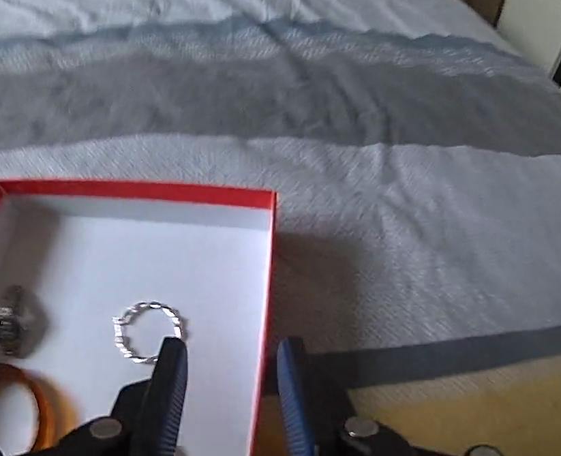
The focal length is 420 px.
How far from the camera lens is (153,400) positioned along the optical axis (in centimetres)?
8.4

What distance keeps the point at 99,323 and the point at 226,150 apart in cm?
16.7

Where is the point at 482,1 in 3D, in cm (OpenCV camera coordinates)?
(82.9, -89.5, 134.9)

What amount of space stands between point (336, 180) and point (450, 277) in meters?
0.11

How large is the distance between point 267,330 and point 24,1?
72.8cm

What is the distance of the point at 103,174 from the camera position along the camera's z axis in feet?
0.99

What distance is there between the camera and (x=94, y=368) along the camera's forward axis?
0.715ft

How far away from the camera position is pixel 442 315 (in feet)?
0.84

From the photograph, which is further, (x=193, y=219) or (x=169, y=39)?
(x=169, y=39)

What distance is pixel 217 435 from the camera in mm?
203

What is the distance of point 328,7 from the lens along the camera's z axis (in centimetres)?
57.5

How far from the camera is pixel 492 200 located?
1.076 ft

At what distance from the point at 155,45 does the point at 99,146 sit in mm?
196

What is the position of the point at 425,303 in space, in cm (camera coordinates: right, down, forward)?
(9.6, 4.9, 26.1)

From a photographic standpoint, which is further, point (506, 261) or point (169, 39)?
point (169, 39)

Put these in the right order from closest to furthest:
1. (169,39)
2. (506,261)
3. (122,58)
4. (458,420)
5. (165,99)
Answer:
(458,420)
(506,261)
(165,99)
(122,58)
(169,39)

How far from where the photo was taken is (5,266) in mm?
250

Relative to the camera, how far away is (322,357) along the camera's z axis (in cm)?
23.4

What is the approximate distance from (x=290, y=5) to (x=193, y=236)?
446mm

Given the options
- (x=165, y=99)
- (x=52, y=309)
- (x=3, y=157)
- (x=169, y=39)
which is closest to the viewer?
(x=52, y=309)

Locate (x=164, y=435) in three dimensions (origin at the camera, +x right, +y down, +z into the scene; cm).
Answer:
(-2.3, 4.2, 7.6)

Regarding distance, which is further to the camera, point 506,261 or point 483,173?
point 483,173

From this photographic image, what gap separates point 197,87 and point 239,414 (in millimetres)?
304
